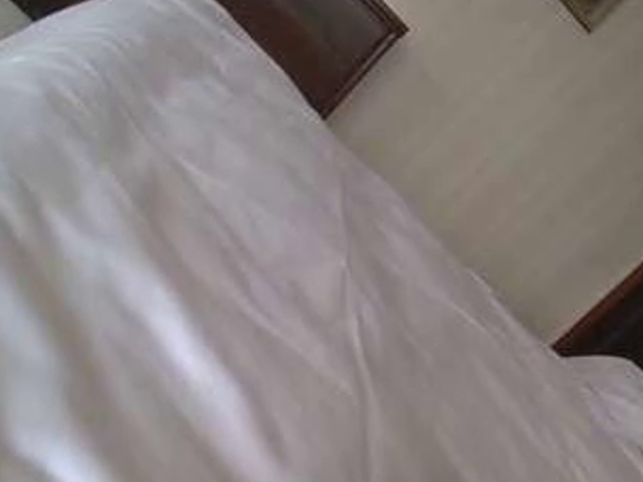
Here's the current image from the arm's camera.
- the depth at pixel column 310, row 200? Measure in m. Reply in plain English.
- It's roughly 0.86 m from the lens.
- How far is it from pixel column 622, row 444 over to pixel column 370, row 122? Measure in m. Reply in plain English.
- Best guess: 2.31 m.
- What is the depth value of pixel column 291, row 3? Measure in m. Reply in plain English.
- Approximately 2.89 m.
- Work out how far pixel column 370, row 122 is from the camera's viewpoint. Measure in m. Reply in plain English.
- 3.49 m or so.
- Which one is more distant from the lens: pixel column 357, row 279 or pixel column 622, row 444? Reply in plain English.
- Pixel column 622, row 444 lies farther out.
